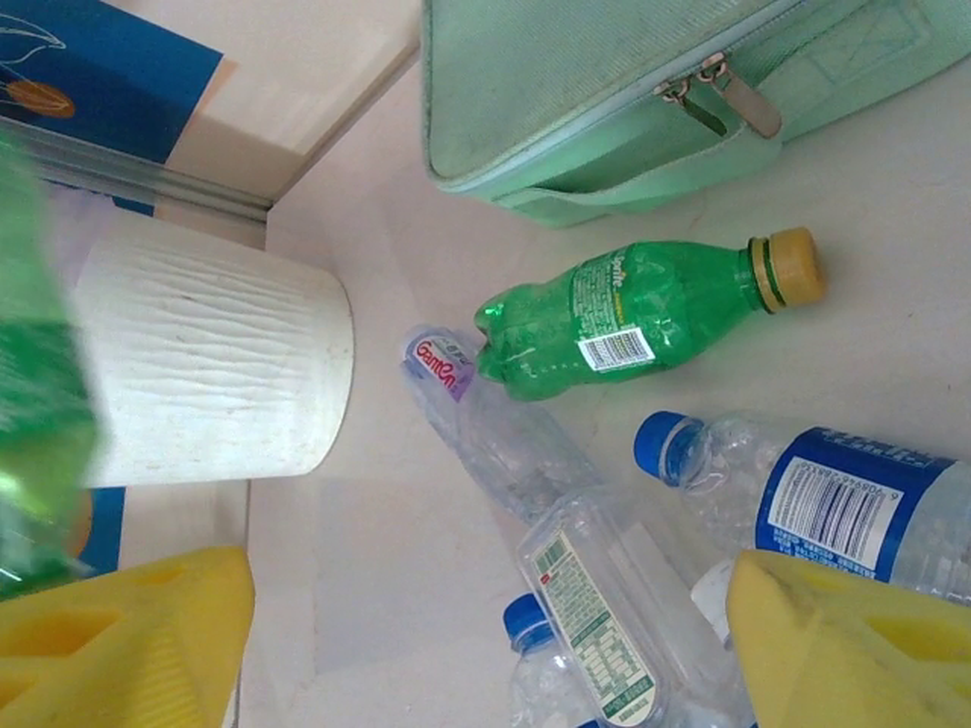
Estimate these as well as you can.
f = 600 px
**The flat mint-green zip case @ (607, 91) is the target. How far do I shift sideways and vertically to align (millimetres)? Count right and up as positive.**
(45, 63)

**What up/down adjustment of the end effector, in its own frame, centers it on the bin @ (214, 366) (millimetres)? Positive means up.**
-142

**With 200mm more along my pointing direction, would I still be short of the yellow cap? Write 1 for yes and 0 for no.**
0

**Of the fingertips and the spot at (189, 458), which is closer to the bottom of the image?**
the fingertips

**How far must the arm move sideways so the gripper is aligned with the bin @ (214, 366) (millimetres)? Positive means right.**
-218

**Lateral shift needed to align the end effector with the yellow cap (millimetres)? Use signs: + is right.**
115

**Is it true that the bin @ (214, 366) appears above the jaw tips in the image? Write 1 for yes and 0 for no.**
1

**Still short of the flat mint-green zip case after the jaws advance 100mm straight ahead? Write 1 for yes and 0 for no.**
1

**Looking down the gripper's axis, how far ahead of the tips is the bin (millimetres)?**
350

